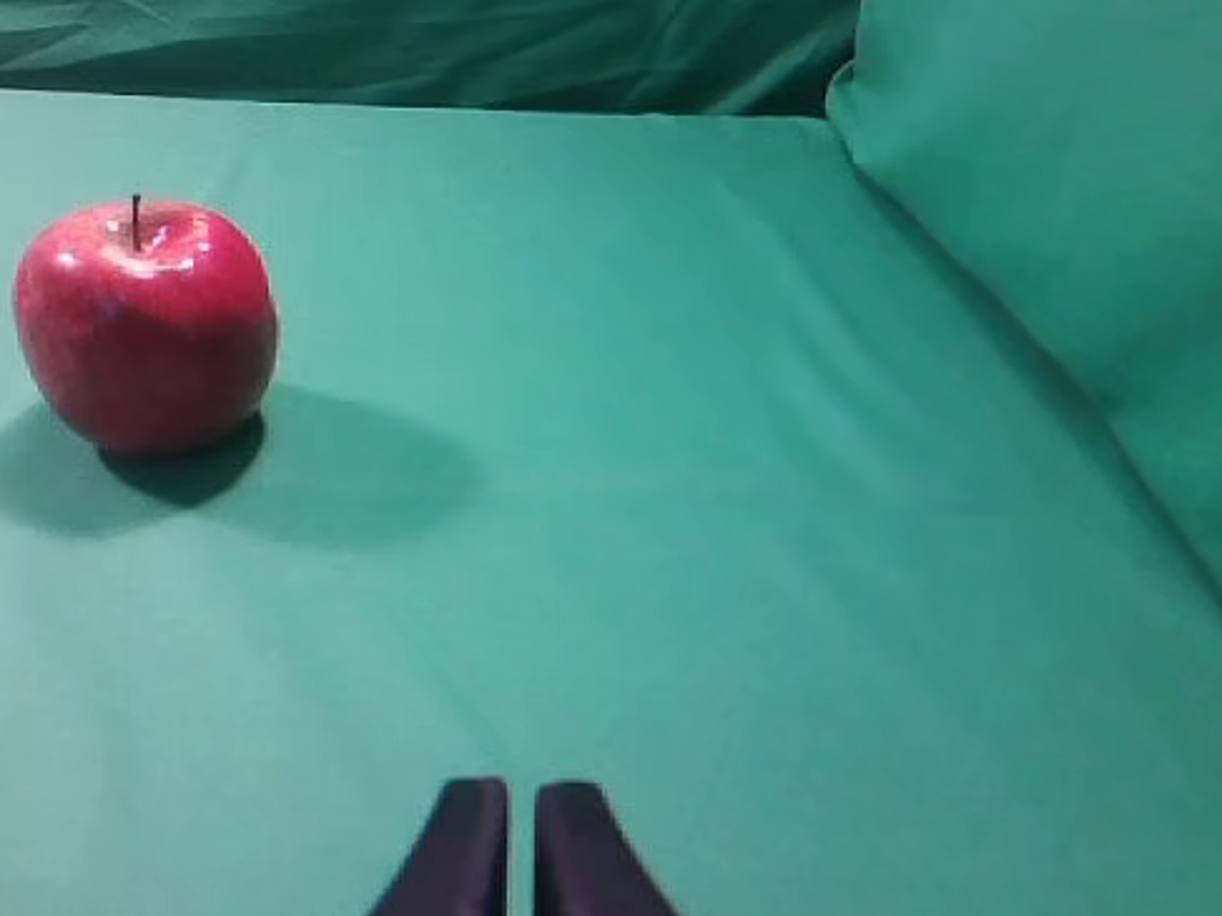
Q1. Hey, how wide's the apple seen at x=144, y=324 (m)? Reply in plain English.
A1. The apple seen at x=144, y=324 measures 0.073 m across.

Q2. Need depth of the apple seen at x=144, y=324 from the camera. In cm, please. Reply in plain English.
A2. From the viewpoint of this photo, the apple seen at x=144, y=324 is 34.6 cm away.

